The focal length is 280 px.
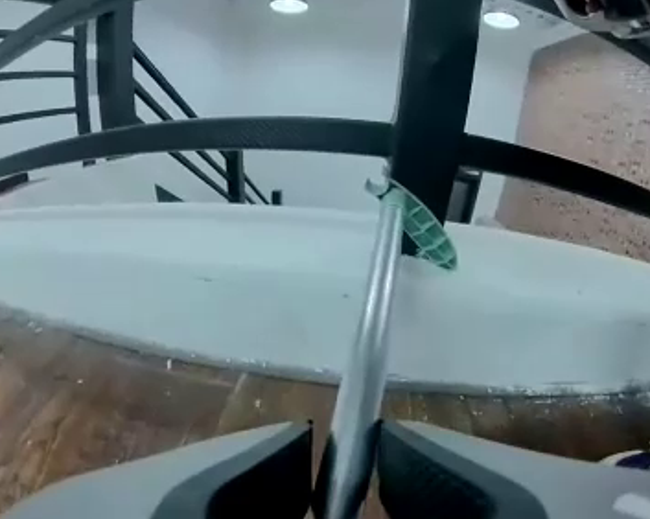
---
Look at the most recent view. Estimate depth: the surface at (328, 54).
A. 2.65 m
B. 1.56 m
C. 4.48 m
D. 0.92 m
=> C.
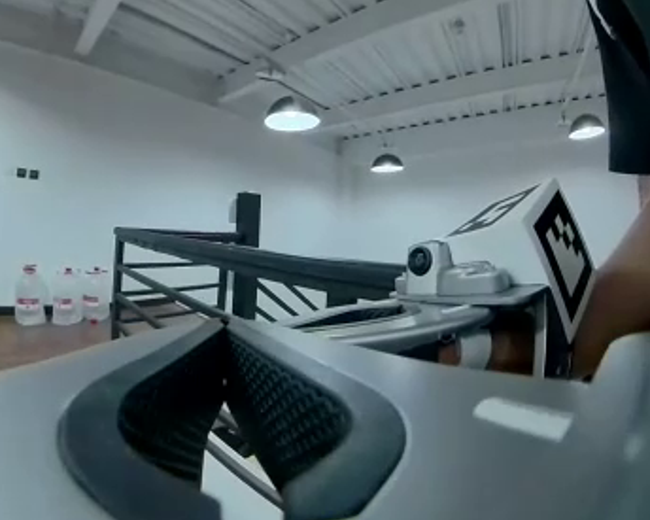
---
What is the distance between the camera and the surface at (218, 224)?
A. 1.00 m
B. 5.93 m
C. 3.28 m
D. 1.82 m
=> C.
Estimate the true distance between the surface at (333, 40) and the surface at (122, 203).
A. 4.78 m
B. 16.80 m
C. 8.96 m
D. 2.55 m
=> D.
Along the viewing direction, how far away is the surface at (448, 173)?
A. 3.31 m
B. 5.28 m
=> B.
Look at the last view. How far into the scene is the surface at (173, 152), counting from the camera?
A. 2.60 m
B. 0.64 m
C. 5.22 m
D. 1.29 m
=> A.
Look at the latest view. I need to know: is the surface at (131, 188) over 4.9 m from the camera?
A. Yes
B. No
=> B.
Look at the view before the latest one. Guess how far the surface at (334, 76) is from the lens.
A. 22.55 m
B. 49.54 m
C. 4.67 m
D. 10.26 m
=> C.
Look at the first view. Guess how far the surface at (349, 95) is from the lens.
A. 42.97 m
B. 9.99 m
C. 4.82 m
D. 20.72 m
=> C.
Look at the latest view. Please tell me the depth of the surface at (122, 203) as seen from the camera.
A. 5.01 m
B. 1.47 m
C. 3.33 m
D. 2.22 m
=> D.
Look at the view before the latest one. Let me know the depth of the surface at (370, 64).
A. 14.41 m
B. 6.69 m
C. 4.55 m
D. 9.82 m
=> C.
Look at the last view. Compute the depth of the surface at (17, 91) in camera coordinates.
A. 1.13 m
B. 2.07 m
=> A.
